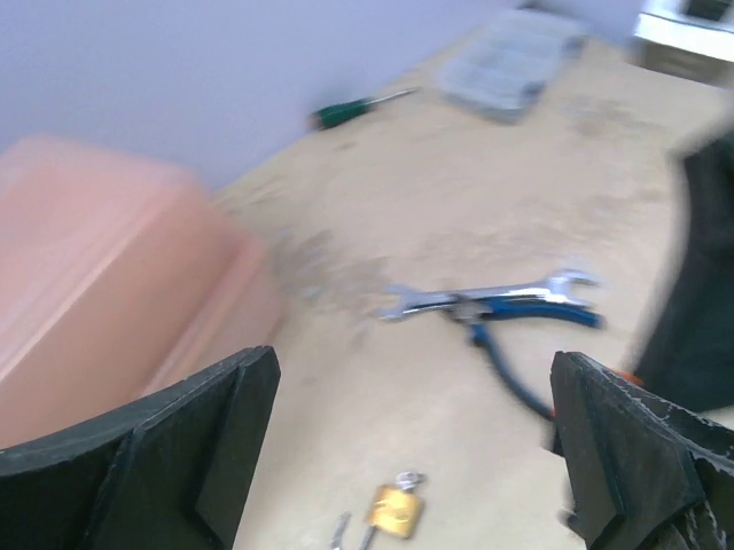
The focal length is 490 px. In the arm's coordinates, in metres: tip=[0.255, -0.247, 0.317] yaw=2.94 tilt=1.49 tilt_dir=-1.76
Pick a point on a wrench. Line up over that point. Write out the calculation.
Wrench: at (551, 289)
Where the gripper would land: (486, 536)
Error right in the image ≈ 0.080 m
Error up in the image ≈ 0.221 m
Image right, in the arm's axes = (cos(yaw), sin(yaw)) = (cos(2.94), sin(2.94)) = (-0.980, 0.200)
Image up, in the arm's axes = (-sin(yaw), cos(yaw)) = (-0.200, -0.980)
Move = error right × image right + error up × image up = 0.080 × (-0.980, 0.200) + 0.221 × (-0.200, -0.980) = (-0.123, -0.201) m
New position = tip + move = (0.255, -0.247) + (-0.123, -0.201) = (0.132, -0.448) m
Length of the move = √((-0.123)² + (-0.201)²) = 0.236 m
Lined up already (within 0.02 m)? 0.236 ≥ 0.02, so no
